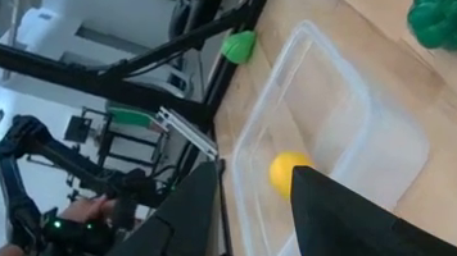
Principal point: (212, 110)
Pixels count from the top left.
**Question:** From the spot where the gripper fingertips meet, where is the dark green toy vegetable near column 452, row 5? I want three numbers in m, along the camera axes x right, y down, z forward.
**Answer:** (0.134, -0.082, 0.135)

